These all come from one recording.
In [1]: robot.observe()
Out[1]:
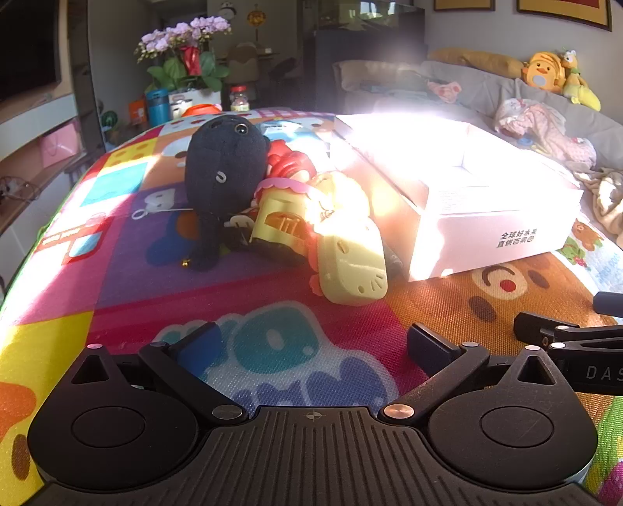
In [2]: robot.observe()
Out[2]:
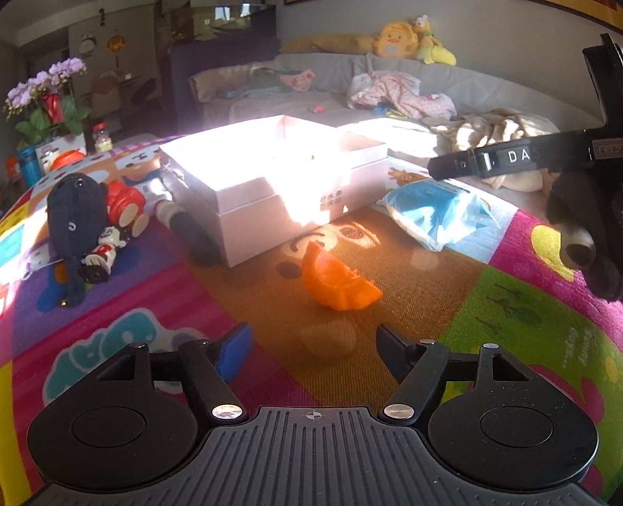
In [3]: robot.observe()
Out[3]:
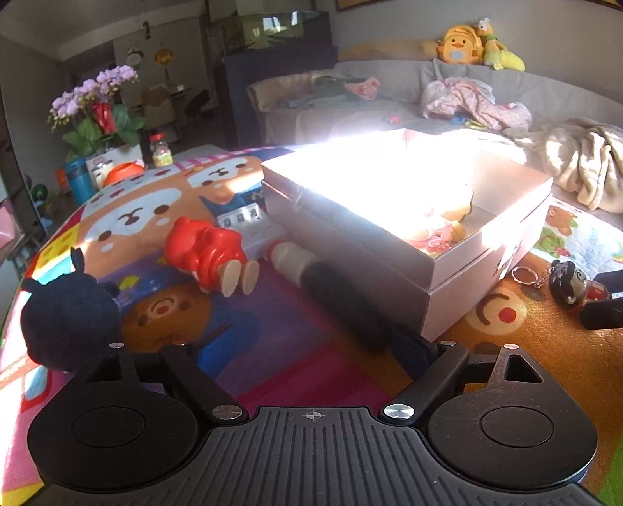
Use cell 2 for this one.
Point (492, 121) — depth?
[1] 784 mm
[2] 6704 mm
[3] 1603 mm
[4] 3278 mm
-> [1]
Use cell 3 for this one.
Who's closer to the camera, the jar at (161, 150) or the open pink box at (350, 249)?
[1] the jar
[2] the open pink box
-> [2]
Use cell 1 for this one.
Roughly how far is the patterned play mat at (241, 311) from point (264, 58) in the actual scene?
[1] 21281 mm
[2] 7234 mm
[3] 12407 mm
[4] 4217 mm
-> [4]
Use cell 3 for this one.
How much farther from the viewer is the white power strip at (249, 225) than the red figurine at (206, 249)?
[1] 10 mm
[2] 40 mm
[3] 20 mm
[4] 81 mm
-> [4]
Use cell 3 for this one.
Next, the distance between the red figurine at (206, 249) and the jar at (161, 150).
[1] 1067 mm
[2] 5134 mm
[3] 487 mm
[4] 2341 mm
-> [1]
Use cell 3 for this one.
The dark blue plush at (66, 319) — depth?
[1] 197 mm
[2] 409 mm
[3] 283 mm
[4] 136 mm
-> [4]
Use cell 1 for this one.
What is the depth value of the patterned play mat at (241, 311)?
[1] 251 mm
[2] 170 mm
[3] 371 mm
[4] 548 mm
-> [2]
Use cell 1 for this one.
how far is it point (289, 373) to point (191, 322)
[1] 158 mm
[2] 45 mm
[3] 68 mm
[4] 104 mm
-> [3]
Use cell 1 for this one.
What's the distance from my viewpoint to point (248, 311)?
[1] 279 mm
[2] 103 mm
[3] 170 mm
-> [3]
